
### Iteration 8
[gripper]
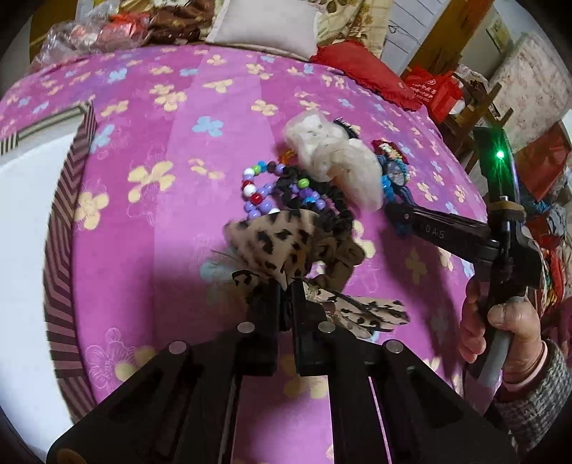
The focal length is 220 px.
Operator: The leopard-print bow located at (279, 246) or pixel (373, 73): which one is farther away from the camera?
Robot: pixel (373, 73)
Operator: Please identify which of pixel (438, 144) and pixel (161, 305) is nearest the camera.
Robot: pixel (161, 305)
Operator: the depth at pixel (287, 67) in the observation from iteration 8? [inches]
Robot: 15.5

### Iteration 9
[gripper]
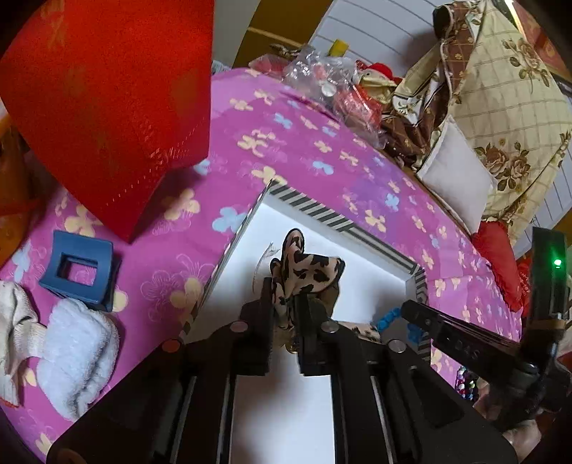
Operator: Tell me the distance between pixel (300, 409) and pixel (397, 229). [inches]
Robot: 12.3
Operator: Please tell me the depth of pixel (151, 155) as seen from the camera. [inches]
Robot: 4.4
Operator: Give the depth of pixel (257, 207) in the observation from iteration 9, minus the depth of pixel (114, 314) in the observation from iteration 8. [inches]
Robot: 5.0
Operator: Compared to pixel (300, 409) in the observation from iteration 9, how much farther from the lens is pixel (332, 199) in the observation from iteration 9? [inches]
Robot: 6.9
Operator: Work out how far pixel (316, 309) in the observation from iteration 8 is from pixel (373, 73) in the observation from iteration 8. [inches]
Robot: 30.7
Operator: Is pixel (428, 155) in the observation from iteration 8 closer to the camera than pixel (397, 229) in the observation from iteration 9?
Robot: No
